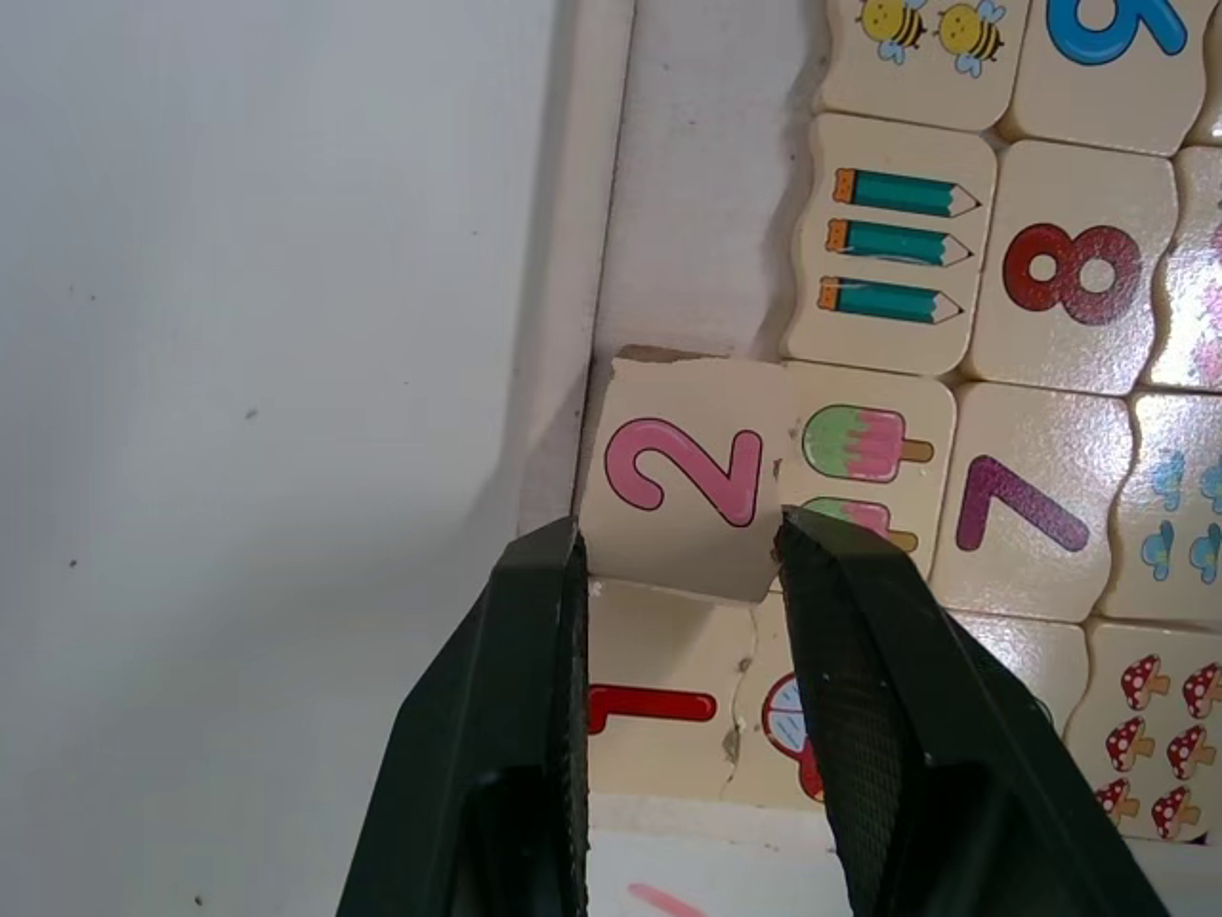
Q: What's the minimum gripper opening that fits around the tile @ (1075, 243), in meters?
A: 0.026 m.
